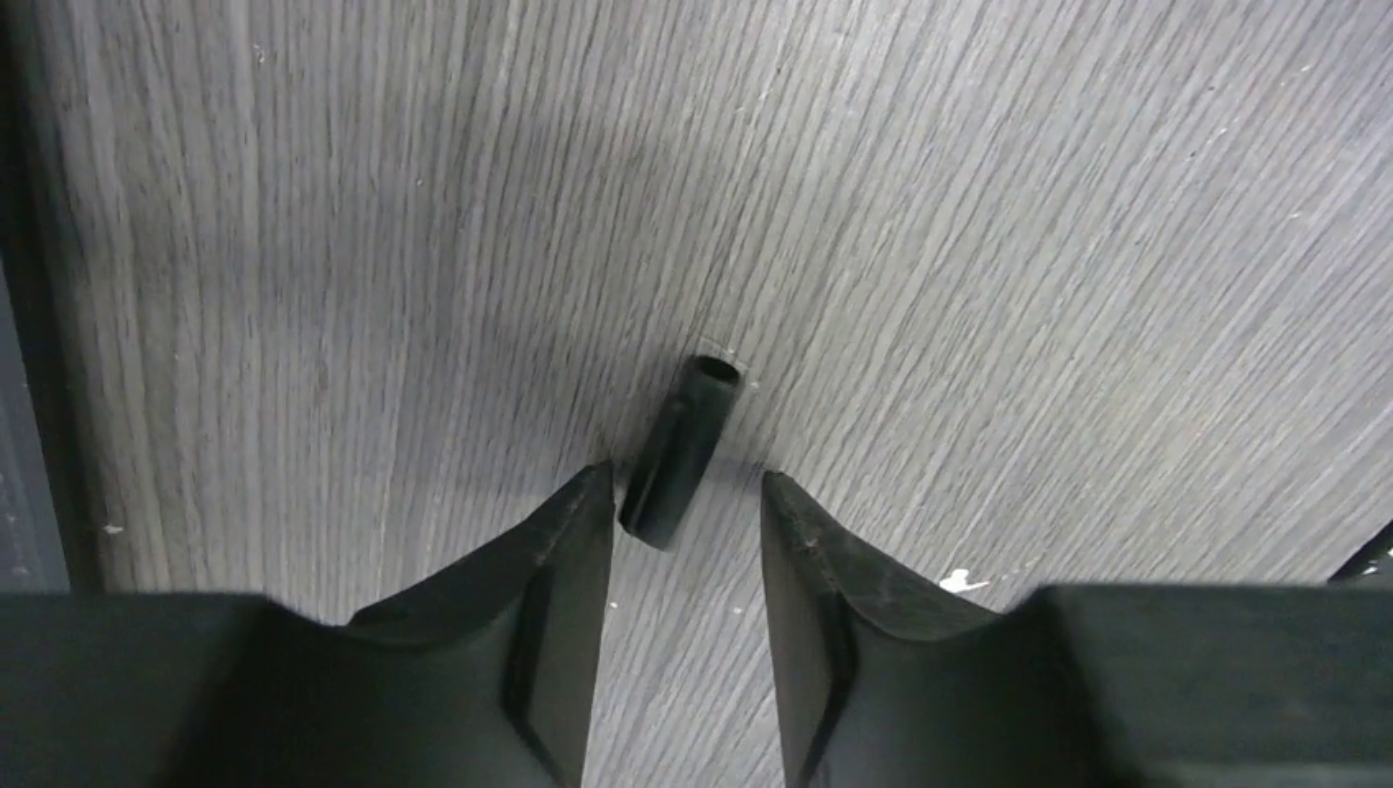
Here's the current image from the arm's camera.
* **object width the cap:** 13 mm
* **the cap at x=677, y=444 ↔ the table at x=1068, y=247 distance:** 83 mm
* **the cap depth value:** 143 mm
